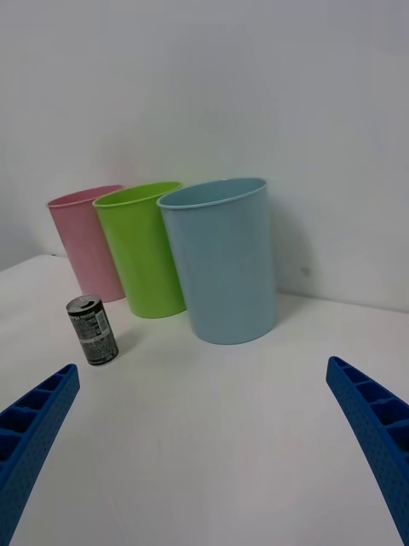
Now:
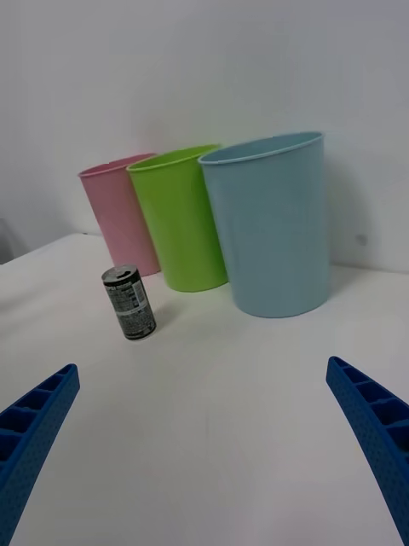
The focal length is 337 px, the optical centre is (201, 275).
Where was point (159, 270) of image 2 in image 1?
[124, 296]
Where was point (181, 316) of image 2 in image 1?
[143, 342]
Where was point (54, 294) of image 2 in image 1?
[19, 319]
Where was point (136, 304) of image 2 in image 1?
[99, 333]
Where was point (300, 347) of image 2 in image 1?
[247, 372]
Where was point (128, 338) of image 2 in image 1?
[91, 364]
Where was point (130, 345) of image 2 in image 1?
[94, 370]
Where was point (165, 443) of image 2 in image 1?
[122, 463]
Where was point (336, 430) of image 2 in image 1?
[272, 446]
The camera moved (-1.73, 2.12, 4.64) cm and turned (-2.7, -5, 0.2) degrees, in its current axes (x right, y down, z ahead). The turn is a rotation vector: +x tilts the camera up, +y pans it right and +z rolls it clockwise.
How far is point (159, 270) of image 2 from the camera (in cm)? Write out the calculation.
In image 1: (124, 296)
Lens distortion: small
With the camera's turn undone = (124, 296) rotated by (2.7, 5, -0.2) degrees = (155, 280)
Shift in y = 280 - 270 = 10 px
Pixels from centre = 280 - 275 = 5 px
Depth = (focal length * move down - pixels from centre * move ahead) / shift = (337 * 2.12 - 5 * 4.64) / 10 = (714.44 - 23.2) / 10 = 691.24 / 10 = 69.1 cm
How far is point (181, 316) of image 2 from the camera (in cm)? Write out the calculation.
In image 1: (143, 342)
Lens distortion: small
With the camera's turn undone = (143, 342) rotated by (2.7, 5, -0.2) degrees = (173, 325)
Shift in y = 325 - 316 = 9 px, too small to triangulate
Depth by eye ~ 52.9 cm
